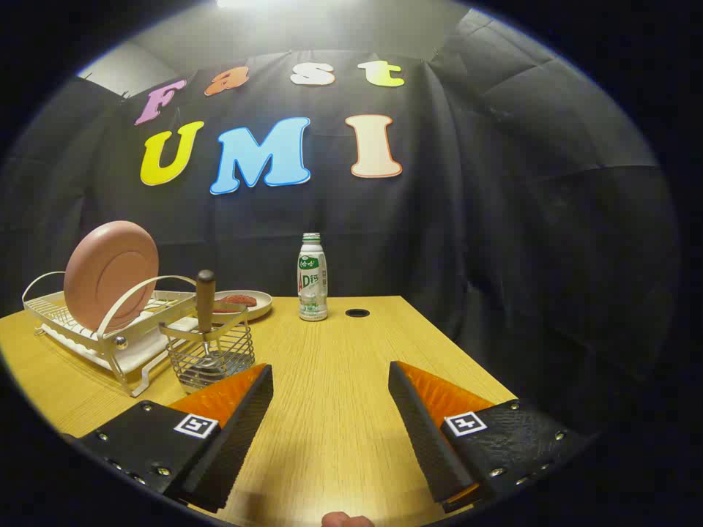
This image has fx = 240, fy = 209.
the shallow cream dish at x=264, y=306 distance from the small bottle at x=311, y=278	13.0 cm
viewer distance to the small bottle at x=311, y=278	45.3 cm
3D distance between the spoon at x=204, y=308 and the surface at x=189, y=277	67.2 cm
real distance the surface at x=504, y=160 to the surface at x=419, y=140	30.7 cm
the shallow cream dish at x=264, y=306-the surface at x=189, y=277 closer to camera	The shallow cream dish at x=264, y=306
